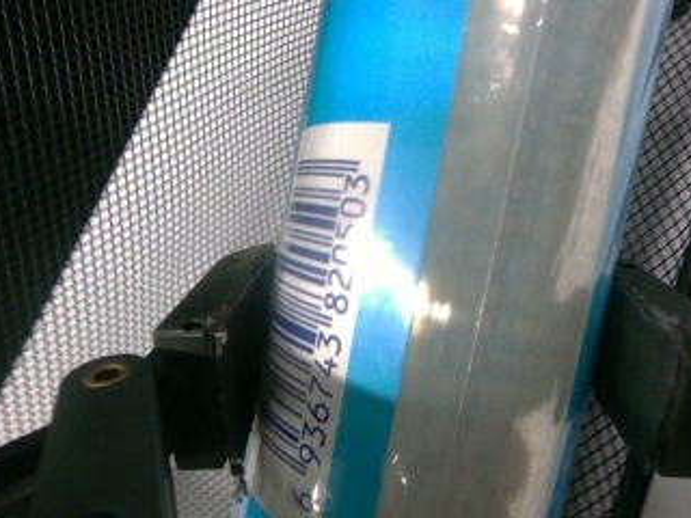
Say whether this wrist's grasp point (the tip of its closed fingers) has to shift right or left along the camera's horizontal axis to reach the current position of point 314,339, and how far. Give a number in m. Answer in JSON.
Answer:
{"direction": "left", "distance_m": 0.020}

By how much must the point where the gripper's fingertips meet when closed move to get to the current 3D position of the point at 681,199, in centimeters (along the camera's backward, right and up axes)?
(-3.2, 9.2, 2.6)

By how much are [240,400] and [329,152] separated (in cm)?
4.2

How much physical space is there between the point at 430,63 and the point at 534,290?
3.0 cm

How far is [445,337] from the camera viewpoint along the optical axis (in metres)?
0.057

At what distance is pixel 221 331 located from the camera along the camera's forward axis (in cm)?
7.0

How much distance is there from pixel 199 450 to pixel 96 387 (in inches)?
0.76

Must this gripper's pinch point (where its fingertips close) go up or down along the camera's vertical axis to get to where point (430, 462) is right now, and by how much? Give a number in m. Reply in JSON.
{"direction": "down", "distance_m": 0.019}

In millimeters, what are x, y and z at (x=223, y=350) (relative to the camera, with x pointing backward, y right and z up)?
(-70, -18, -13)

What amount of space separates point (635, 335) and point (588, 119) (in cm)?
4.0

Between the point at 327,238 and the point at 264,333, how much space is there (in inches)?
1.16

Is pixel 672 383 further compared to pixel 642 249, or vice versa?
pixel 642 249

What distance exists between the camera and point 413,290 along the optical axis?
0.188 ft

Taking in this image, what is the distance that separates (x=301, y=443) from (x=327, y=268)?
1.01 inches

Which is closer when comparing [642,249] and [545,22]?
[545,22]

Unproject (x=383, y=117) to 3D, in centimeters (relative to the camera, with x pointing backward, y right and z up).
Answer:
(-5.7, 0.5, 1.7)

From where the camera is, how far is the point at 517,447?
6.0 cm

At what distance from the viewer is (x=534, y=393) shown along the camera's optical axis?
0.195ft

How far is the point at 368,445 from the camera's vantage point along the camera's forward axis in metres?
0.061

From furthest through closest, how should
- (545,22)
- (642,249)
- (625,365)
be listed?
1. (642,249)
2. (625,365)
3. (545,22)

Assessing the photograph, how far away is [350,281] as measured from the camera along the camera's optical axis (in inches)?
2.38

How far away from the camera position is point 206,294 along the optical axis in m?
0.079

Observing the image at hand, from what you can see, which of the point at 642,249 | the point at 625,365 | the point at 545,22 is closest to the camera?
the point at 545,22

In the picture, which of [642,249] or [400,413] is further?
[642,249]

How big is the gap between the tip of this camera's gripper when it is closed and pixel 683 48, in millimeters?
141

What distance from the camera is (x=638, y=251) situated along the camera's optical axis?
0.473 feet

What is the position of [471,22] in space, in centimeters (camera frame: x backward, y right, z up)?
(-5.2, 1.4, 2.7)
